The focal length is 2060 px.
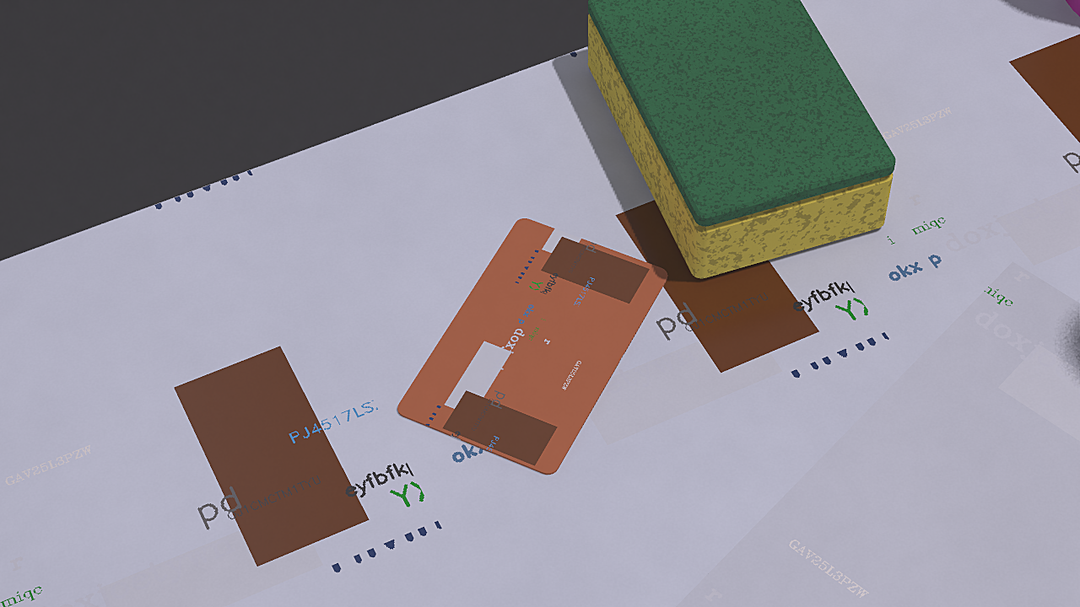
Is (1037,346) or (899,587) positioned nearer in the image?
(899,587)

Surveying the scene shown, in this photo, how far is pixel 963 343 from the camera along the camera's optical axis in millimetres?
639

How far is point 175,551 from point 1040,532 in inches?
9.91

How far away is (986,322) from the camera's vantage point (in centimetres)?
64.4

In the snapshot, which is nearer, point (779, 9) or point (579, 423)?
point (579, 423)

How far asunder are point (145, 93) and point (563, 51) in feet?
1.065

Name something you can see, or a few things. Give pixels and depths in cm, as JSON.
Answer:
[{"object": "card", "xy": [533, 346], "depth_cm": 64.1}]

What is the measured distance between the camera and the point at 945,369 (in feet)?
2.078

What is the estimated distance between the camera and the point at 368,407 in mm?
629

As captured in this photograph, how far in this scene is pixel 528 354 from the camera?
639 mm

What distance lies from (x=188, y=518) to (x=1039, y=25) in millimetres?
342

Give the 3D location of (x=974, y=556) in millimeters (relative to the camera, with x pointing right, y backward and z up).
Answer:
(125, -593, -73)

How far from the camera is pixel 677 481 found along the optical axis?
611 millimetres

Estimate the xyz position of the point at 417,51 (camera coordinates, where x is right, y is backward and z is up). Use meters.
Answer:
(-0.096, -1.609, 0.197)

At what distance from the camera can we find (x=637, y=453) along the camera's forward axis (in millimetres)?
617

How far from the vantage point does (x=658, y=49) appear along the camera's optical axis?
2.208ft

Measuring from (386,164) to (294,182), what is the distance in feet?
0.102

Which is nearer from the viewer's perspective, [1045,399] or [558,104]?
[1045,399]
